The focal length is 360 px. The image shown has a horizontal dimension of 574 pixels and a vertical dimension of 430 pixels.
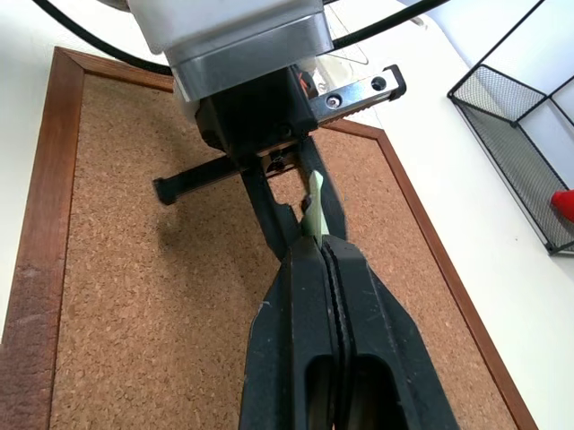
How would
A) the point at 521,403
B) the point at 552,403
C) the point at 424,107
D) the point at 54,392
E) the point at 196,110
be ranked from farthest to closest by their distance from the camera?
the point at 424,107 > the point at 552,403 > the point at 521,403 > the point at 196,110 > the point at 54,392

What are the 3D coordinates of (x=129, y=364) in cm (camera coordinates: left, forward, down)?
(6.3, 14.5, 6.1)

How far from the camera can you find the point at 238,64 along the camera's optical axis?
92mm

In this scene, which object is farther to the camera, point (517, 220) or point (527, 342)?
point (517, 220)

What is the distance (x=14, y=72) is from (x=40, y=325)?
6.49 inches

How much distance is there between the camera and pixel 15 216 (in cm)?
16.1

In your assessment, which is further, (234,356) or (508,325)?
(508,325)

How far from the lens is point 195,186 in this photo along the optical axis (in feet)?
0.549

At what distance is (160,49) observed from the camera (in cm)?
8.8

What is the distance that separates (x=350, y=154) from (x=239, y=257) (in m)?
0.165

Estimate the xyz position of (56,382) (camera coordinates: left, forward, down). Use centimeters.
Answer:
(8.5, 13.0, 6.2)

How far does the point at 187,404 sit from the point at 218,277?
62 mm

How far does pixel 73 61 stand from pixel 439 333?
305mm

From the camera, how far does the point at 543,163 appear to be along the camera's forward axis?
1.922 feet

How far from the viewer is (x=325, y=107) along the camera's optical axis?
0.145 meters

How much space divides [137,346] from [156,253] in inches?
1.83

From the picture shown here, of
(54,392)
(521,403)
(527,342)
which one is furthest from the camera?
(527,342)

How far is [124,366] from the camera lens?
14.3 centimetres

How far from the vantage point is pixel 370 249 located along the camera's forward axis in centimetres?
25.6

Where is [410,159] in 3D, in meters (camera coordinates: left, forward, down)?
(-0.141, 0.386, -0.064)

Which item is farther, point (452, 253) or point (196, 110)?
point (452, 253)

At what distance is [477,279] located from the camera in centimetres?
31.7

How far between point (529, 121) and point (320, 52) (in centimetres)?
69.7
